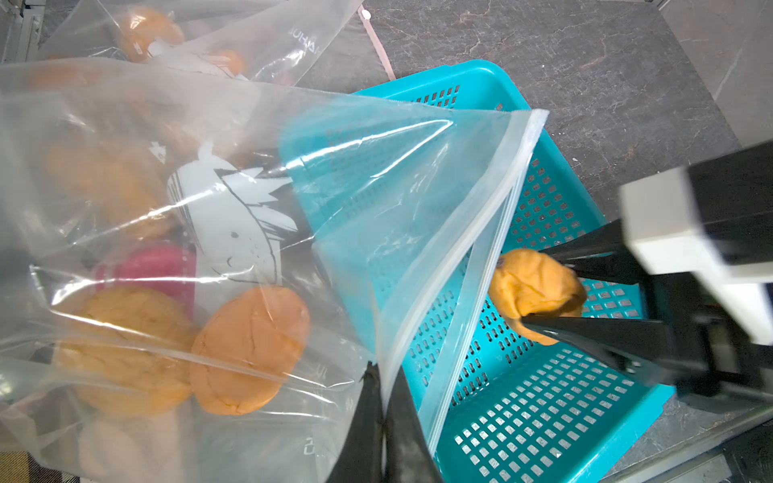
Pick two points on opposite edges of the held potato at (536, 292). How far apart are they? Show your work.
Actual size ≈ 5.7 cm
Opposite edges: (513, 330), (556, 261)
Size in pixels = √((556 - 513)² + (330 - 261)²) = 81 px
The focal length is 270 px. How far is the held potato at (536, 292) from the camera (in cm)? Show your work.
Distance from the camera = focal length × actual size / size in pixels = 270 × 5.7 / 81 = 19.0 cm
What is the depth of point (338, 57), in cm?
40.1
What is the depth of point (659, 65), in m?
0.538
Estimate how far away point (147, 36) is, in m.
0.273
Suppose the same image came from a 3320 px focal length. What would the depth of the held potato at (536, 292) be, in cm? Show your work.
Distance from the camera = focal length × actual size / size in pixels = 3320 × 5.7 / 81 = 233.6 cm
